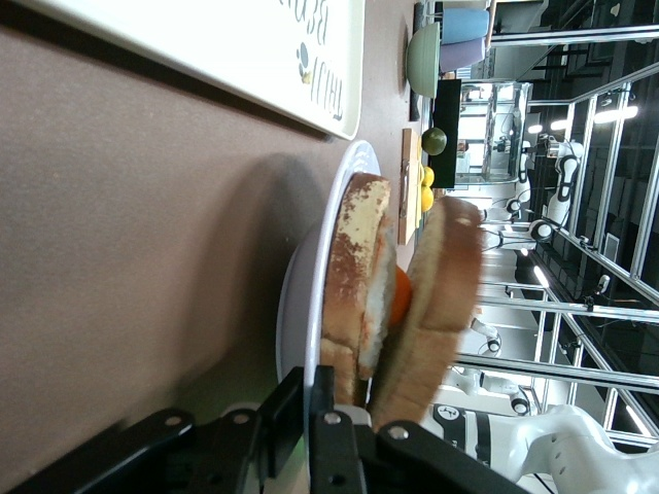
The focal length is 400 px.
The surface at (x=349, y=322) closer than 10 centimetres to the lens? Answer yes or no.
No.

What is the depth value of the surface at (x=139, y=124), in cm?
Close to 11.3 centimetres.

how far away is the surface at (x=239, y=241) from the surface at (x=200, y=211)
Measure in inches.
About 1.3 inches.

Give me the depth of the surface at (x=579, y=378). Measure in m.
The surface at (x=579, y=378) sits about 1.316 metres away.

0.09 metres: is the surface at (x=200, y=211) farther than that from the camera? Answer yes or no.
Yes.

